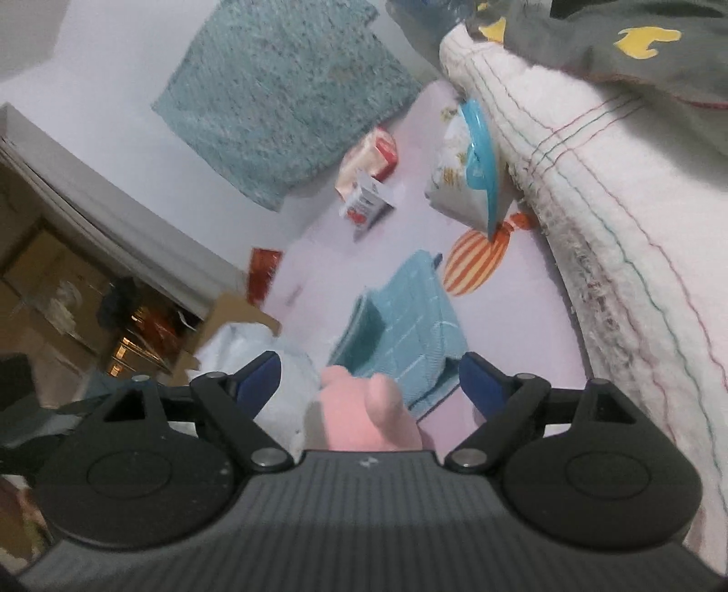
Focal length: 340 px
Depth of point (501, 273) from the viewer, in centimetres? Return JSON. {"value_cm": 21.8}
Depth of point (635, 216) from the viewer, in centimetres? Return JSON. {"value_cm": 10.5}
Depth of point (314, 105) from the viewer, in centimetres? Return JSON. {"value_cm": 161.3}
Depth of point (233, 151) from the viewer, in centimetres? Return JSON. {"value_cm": 181.2}
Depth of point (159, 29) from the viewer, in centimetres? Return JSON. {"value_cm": 127.0}
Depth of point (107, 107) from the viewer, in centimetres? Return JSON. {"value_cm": 147.4}
